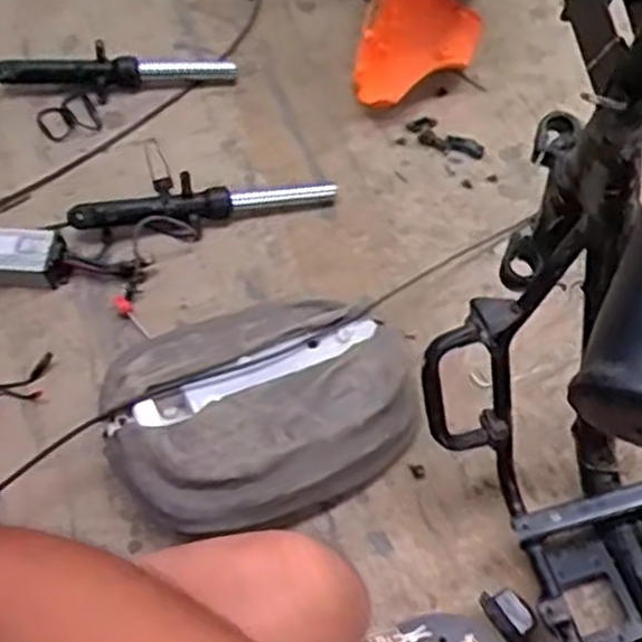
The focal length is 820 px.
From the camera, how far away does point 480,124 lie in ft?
4.025

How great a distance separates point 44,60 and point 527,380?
0.746 metres

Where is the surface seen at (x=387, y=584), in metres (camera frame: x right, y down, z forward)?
(0.071, 0.278, 0.843)

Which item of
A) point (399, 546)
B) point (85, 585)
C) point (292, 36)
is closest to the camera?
point (85, 585)

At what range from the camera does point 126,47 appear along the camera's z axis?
1.216 meters

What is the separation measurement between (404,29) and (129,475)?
2.634 feet

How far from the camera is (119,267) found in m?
1.025

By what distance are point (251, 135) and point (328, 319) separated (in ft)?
1.096

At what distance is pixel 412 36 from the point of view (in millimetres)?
1273

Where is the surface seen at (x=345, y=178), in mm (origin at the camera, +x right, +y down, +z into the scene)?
(33, -187, 1129)

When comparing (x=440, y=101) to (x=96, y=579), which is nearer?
(x=96, y=579)

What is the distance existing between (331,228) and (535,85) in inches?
15.56

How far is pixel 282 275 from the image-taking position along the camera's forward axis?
1048mm

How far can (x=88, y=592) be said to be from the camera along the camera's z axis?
1.178ft

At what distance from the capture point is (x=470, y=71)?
122.3 centimetres

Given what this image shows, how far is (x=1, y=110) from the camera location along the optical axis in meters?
1.143

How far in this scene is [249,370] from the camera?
900mm

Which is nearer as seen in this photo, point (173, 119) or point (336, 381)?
point (336, 381)

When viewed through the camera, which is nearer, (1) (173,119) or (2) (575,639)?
(2) (575,639)

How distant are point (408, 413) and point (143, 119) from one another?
0.553m

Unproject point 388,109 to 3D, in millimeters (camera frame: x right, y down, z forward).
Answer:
(95, -292, 1193)

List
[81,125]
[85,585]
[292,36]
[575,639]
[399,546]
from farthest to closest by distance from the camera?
1. [292,36]
2. [81,125]
3. [399,546]
4. [575,639]
5. [85,585]

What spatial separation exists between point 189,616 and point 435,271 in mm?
750
